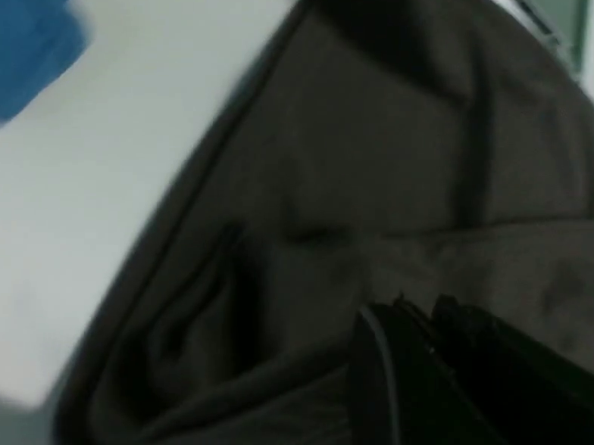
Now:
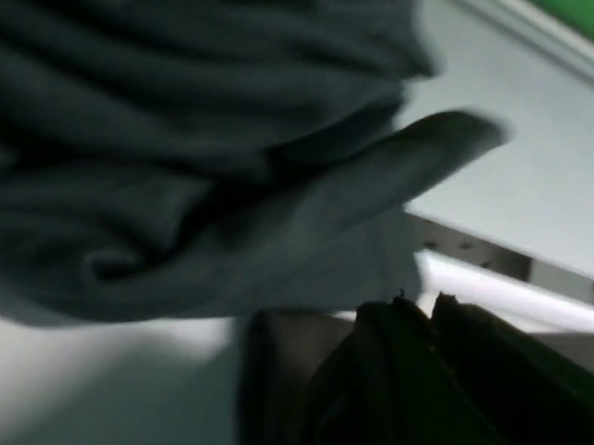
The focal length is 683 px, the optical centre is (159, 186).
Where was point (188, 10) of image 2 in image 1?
out of view
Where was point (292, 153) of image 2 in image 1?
out of view
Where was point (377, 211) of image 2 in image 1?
out of view
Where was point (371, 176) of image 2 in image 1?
out of view
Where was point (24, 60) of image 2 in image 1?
out of view
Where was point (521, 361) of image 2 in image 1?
on the gripper
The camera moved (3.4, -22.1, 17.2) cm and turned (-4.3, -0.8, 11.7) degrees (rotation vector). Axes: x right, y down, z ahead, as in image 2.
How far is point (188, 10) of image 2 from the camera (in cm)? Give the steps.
Same point in image 1: out of view, so can't triangulate
Depth ≈ 11.6 cm
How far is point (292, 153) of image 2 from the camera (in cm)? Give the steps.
Same point in image 1: out of view, so can't triangulate
Depth ≈ 13.9 cm
